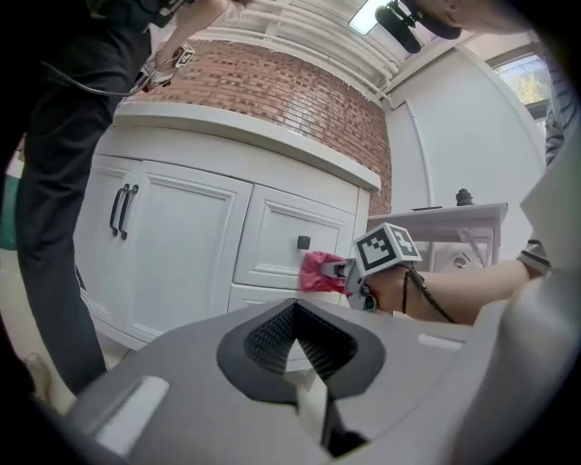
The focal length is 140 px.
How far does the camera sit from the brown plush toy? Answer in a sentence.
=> The camera can't see the brown plush toy from here.
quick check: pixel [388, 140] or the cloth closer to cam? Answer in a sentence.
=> Of pixel [388, 140] and the cloth, the lower depth value goes to the cloth.
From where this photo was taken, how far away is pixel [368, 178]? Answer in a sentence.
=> Along the camera's viewing axis, pixel [368, 178] is 360mm out.
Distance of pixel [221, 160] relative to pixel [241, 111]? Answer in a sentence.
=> The Euclidean distance from pixel [241, 111] to pixel [221, 160] measures 812mm.
